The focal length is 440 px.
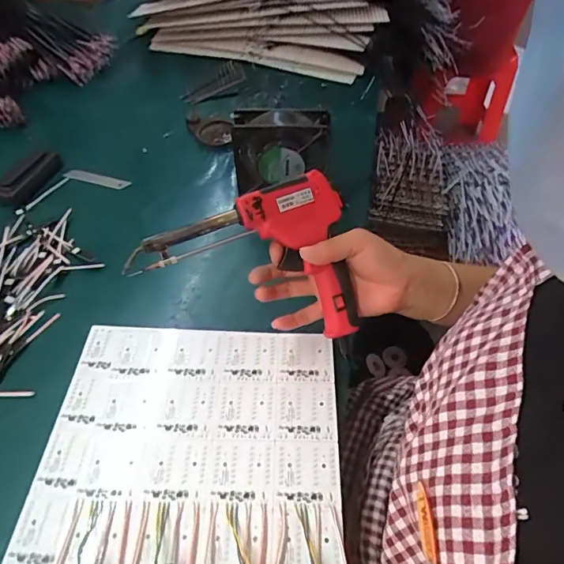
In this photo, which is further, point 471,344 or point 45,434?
point 45,434

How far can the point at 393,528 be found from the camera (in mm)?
285

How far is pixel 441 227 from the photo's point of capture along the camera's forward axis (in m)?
1.039

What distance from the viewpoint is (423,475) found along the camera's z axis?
0.254 meters

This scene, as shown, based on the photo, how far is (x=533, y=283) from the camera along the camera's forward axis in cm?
26.4

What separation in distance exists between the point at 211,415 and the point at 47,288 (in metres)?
0.257

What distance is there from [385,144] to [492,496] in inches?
39.30

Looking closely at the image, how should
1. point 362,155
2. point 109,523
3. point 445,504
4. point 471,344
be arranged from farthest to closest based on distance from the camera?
point 362,155
point 109,523
point 471,344
point 445,504

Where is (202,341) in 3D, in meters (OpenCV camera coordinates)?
(-0.084, 0.063, 0.468)

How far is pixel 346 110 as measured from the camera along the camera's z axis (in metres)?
0.735

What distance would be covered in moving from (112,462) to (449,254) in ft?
2.984

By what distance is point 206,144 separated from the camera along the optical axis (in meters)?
0.691

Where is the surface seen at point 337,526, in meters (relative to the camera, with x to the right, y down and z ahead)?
(0.045, 0.200, 0.361)

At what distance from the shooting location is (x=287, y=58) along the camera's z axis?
2.625 ft

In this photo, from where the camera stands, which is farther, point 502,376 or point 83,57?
point 83,57

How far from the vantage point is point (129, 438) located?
0.405m

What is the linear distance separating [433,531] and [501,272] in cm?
16.7

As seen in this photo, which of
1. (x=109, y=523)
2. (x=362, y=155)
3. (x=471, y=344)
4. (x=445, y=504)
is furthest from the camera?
(x=362, y=155)

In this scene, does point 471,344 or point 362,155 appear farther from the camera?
point 362,155

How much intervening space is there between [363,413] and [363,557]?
0.514 ft

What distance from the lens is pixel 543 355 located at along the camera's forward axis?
0.232m

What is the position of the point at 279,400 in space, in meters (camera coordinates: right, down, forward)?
(-0.003, 0.115, 0.426)

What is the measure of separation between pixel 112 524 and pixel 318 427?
0.190 metres
